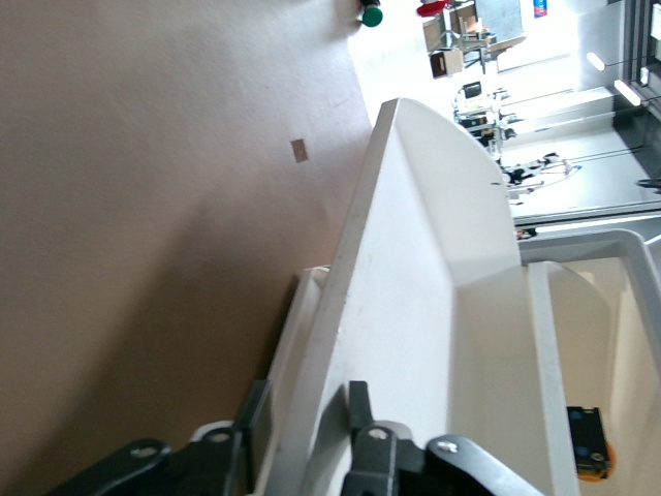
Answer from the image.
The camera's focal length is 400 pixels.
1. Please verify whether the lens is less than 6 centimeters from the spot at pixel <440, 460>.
No.
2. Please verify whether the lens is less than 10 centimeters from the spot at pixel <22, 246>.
No.
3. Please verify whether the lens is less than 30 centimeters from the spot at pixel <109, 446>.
Yes.
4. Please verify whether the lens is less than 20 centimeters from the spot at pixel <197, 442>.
Yes.
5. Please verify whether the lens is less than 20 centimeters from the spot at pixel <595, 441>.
No.
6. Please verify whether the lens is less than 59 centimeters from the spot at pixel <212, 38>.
Yes.
